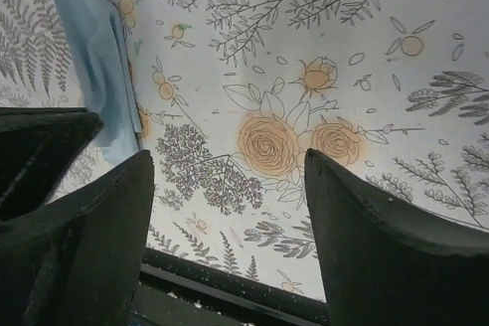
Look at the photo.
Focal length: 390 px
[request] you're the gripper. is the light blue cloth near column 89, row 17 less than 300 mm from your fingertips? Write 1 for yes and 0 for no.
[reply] 1
